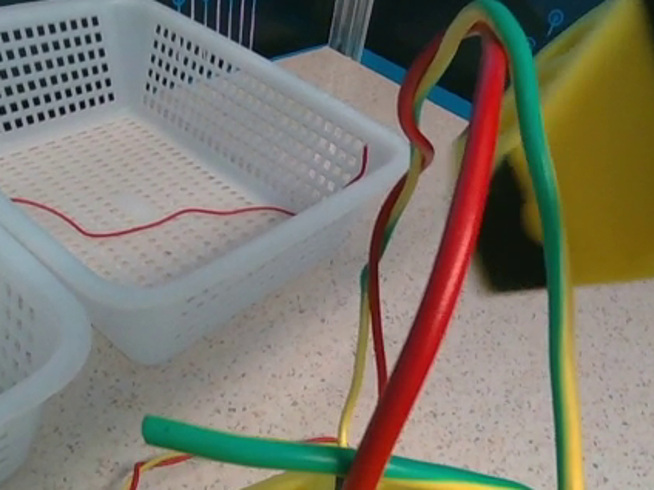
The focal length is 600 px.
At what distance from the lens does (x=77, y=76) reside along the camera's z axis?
56.0cm

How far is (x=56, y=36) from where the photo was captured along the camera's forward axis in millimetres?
533

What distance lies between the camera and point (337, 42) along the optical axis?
871 millimetres

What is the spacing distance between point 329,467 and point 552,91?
0.072 metres

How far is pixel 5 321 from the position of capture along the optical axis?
1.006ft

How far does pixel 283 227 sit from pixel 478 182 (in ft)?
0.946

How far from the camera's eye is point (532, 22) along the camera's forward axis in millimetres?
707

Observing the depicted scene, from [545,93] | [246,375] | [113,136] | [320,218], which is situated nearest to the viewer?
[545,93]

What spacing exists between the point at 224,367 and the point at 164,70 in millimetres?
314

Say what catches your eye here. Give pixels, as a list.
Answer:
- red cable (437,310)
- red wire (148,227)
- green-and-yellow cable (258,441)

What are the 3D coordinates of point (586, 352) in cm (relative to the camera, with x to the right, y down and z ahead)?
(20.3, 8.4, 46.2)

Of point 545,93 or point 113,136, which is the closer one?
point 545,93

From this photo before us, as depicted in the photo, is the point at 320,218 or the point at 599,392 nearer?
the point at 320,218

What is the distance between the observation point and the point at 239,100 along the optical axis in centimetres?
52.7

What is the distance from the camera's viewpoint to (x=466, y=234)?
0.063m

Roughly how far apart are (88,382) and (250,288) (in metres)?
0.116

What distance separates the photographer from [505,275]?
0.307 feet

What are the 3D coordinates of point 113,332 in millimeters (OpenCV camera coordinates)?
(-127, 52, 356)
